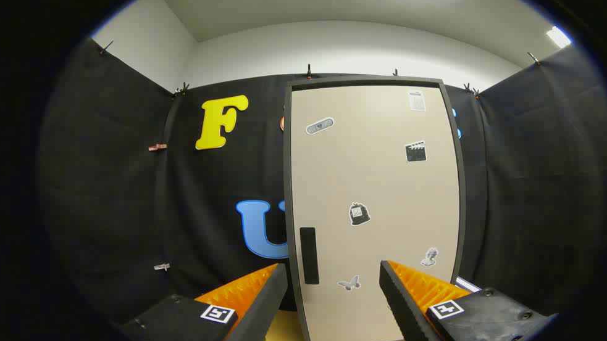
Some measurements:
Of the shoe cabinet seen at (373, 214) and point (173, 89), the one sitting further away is point (173, 89).
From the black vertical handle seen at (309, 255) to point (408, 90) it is 46cm.
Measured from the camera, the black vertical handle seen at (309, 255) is 37cm away.
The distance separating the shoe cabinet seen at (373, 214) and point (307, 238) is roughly 14cm.
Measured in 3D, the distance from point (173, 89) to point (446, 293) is 148cm.
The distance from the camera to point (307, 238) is 38cm.
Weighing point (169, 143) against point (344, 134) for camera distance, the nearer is point (344, 134).
